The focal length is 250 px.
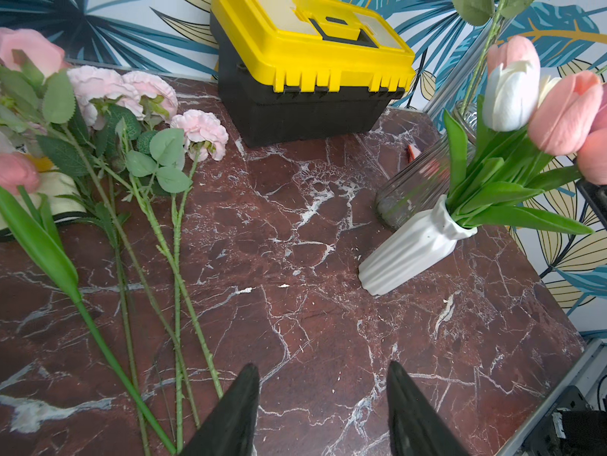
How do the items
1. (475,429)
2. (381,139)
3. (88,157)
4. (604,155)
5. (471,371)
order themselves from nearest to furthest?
(604,155) < (88,157) < (475,429) < (471,371) < (381,139)

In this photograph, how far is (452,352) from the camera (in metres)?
0.402

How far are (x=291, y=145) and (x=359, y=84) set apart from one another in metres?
0.161

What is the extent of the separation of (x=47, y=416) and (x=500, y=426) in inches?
21.68

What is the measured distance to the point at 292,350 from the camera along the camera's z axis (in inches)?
12.75

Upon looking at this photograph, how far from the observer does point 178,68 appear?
0.509 m

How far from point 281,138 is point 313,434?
0.424m

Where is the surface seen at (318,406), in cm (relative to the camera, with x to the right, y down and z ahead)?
(1.9, 19.8, 30.3)

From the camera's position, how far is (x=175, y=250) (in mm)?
326

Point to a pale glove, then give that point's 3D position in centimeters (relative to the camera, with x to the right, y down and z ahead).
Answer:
[57,193], at (-27.2, -3.6, 30.3)

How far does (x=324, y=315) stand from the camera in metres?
0.360

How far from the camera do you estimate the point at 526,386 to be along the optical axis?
418 millimetres

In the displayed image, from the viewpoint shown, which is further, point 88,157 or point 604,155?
point 88,157

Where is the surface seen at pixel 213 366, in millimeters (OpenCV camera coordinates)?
(-92, 134, 270)

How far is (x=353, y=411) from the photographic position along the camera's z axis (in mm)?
312

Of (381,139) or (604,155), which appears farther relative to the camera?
(381,139)

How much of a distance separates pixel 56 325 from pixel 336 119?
19.27 inches

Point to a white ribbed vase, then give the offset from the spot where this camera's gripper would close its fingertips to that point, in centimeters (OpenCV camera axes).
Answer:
[411,253], offset (12.8, -2.1, 21.3)

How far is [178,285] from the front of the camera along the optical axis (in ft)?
1.019
